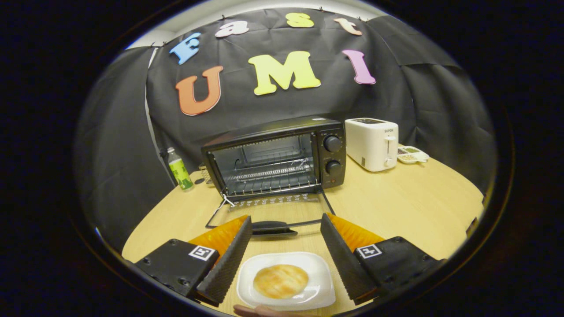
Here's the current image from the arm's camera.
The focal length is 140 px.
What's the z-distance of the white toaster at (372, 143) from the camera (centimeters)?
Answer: About 33.7 cm.
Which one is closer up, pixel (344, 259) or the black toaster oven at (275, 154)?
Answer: Pixel (344, 259).
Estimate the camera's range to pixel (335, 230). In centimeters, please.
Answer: About 10.5 cm.
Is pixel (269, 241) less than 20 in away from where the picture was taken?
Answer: Yes.
